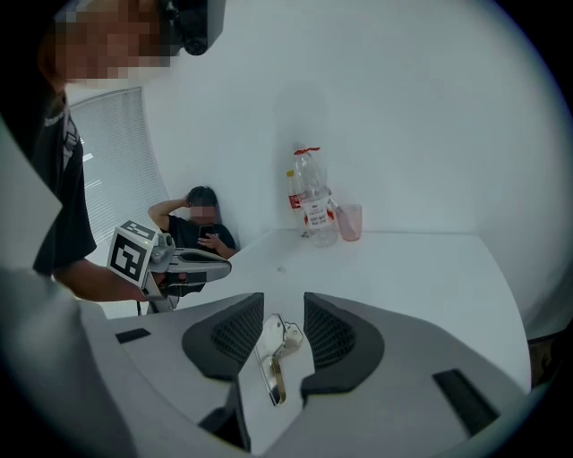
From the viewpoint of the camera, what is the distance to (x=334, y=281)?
0.28m

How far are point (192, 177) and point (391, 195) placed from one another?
139.5 cm

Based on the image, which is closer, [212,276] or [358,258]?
[212,276]

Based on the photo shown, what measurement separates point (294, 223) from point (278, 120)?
403 millimetres

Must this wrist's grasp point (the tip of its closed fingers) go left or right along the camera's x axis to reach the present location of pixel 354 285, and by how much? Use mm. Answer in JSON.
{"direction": "right", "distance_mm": 150}

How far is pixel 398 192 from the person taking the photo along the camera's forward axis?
296 mm

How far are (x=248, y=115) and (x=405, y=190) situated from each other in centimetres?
61.0

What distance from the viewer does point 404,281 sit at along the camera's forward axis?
20.5 centimetres

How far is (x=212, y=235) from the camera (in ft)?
2.92

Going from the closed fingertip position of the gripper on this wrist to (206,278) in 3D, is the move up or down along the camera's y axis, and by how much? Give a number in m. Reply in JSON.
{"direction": "down", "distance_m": 0.034}

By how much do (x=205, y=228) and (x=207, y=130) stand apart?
0.67 m

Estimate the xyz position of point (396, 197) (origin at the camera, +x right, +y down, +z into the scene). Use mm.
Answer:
(300, -81, 305)

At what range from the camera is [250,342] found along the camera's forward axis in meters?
0.07

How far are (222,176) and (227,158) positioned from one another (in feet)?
0.47

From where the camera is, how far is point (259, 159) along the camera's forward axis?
0.53 m

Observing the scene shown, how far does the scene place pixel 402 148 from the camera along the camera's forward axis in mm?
242

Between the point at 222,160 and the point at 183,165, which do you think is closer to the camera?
the point at 222,160

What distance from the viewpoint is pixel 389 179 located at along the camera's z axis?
296mm

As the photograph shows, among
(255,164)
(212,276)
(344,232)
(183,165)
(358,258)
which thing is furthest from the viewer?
(183,165)

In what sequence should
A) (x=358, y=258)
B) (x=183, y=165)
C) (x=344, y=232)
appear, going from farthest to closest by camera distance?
1. (x=183, y=165)
2. (x=344, y=232)
3. (x=358, y=258)

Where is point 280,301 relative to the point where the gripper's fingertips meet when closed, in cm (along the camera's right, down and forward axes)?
(-0.4, 11.2, 17.2)

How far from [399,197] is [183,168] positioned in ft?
4.78

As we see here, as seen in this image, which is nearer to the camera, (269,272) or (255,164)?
(269,272)

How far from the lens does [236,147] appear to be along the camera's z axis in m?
0.57

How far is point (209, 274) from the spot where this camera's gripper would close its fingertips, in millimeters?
158

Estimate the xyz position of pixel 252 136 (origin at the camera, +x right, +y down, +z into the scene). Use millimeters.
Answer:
(-139, -375, 491)

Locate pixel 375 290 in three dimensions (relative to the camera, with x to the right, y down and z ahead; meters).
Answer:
(0.173, 0.122, 0.219)
